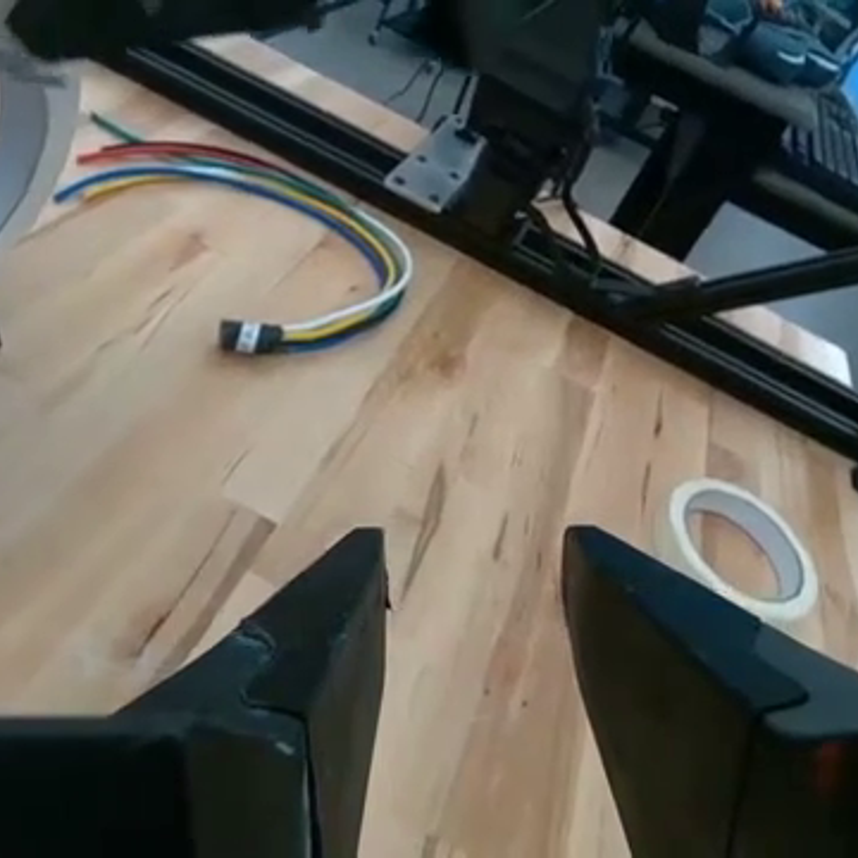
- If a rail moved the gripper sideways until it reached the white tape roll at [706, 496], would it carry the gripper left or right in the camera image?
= right
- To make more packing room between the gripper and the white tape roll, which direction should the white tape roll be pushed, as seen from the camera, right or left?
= right
